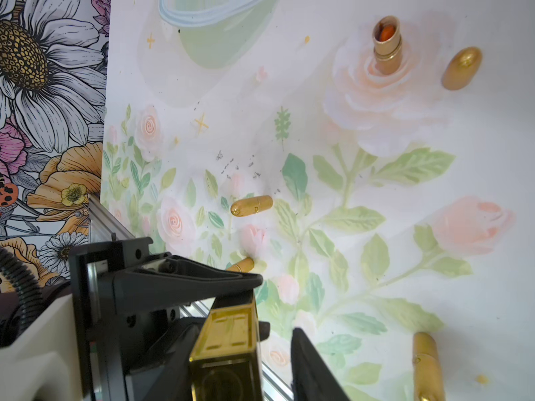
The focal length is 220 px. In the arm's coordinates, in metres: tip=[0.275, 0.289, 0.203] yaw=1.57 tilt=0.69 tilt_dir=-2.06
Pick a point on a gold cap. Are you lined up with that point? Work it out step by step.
Gold cap: at (224, 332)
Where the gripper would land if it went straight down: (349, 235)
Error right in the picture ≈ -0.002 m
Error up in the picture ≈ 0.007 m, after correcting for the viewing angle (in raw pixels, the point is below the landing spot)
Picture right, in the arm's axes = (cos(yaw), sin(yaw)) = (cos(1.57), sin(1.57)) = (0.001, 1.000)
Picture up, in the arm's axes = (-sin(yaw), cos(yaw)) = (-1.000, 0.001)
Move = error right * picture right + error up * picture up = -0.002 * (0.001, 1.000) + 0.007 * (-1.000, 0.001) = (-0.007, -0.002) m
New position = tip + move = (0.275, 0.289) + (-0.007, -0.002) = (0.268, 0.287) m
Length of the move = sqrt((-0.007)^2 + (-0.002)^2) = 0.007 m
Lined up (within 0.02 m)? 0.007 < 0.02, so yes
